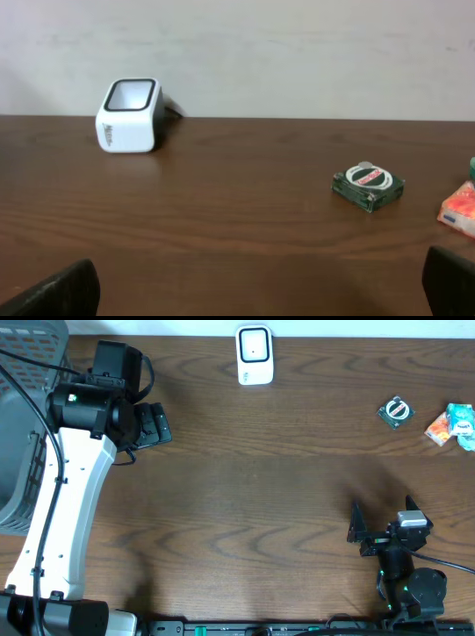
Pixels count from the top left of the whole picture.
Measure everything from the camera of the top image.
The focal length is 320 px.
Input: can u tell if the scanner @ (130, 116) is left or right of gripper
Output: left
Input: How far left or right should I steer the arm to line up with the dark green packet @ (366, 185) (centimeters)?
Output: 13.4 centimeters to the right
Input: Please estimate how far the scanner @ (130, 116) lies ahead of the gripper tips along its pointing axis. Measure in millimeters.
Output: 395 millimeters
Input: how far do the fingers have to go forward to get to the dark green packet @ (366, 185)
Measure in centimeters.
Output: 26.7 centimeters
